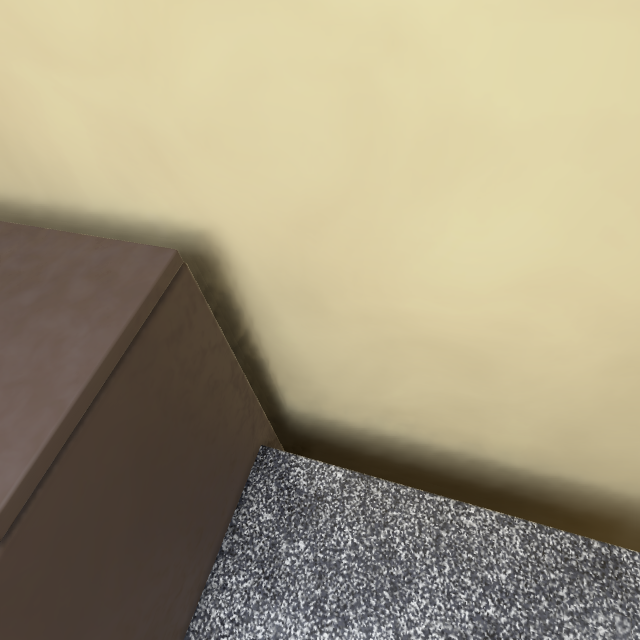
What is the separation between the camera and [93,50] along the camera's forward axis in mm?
556

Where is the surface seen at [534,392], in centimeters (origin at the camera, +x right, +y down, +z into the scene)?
(43.1, 14.6, 87.3)

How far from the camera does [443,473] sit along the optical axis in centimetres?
141.3

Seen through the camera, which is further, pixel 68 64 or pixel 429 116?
pixel 68 64

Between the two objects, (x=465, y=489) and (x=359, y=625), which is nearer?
(x=359, y=625)

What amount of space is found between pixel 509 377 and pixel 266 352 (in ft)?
1.857

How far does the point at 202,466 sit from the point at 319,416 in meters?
0.536

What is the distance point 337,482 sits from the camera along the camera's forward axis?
3.545 feet

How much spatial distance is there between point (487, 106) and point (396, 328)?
1.482ft

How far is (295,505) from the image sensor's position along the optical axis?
1.060 metres

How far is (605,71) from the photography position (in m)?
0.406

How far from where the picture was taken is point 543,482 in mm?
1221

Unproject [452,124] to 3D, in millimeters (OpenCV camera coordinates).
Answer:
(150, -221, 491)

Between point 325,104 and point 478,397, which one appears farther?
point 478,397

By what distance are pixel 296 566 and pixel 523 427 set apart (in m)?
0.608

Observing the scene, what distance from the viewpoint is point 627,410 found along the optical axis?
0.825 m

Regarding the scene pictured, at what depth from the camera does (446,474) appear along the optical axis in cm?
141.2

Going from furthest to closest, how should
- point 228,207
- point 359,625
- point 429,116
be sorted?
point 359,625, point 228,207, point 429,116

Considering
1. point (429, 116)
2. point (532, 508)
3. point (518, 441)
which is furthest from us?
point (532, 508)

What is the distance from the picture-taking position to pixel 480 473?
4.308 ft

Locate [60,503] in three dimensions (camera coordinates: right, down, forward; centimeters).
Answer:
(-31.5, 22.3, 52.7)

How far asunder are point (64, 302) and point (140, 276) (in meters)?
0.110

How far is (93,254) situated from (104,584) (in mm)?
491
